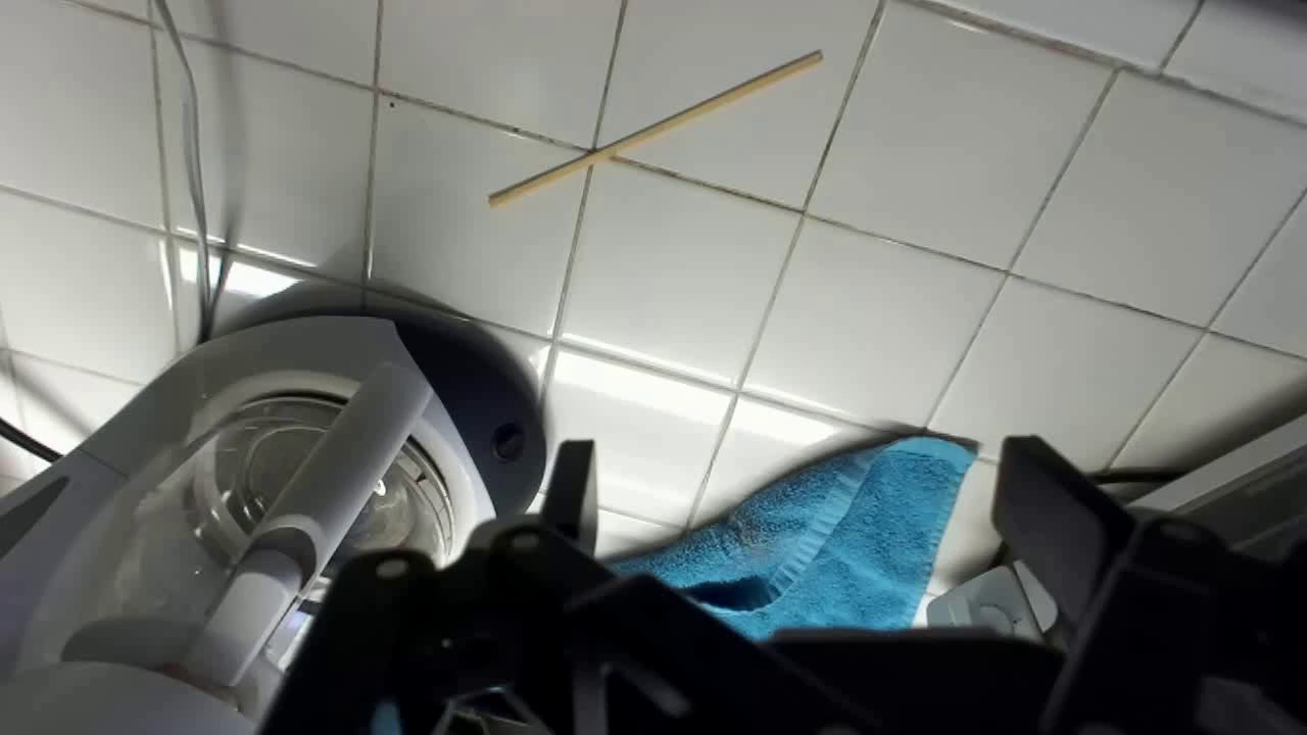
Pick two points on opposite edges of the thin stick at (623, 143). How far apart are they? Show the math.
Physical size ≈ 17.7 cm
Edges: (489, 203), (822, 55)
Apparent size = √((822 − 489)² + (203 − 55)²) = 364 px
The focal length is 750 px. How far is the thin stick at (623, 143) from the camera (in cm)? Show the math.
Depth = focal length × physical size / apparent size = 750 × 17.7 / 364 = 36.5 cm
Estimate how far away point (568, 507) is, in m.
0.128
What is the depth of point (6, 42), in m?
0.378
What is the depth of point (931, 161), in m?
0.354
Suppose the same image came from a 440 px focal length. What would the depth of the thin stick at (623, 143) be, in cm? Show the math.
Depth = focal length × physical size / apparent size = 440 × 17.7 / 364 = 21.4 cm
